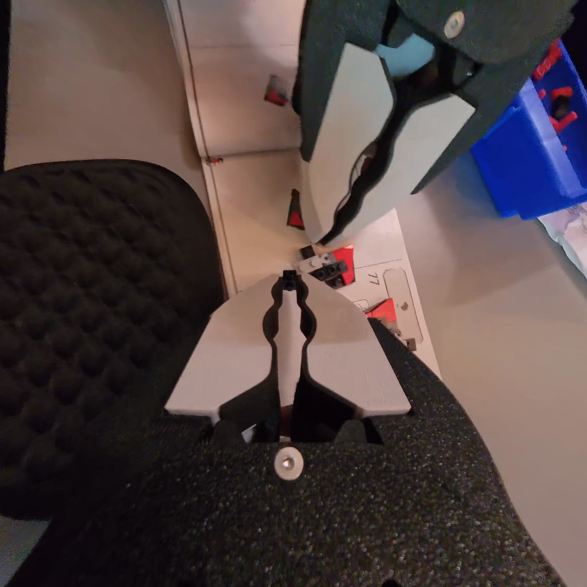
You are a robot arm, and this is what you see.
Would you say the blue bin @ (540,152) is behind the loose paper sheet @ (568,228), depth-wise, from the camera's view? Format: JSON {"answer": false}
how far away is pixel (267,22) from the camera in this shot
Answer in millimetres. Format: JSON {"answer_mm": 179}
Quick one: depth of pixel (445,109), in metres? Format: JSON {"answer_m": 0.102}
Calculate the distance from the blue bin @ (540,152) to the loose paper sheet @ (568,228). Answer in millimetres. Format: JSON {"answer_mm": 91}
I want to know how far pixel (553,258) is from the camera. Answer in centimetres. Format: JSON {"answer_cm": 19.4}
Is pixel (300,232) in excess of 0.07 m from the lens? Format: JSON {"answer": true}
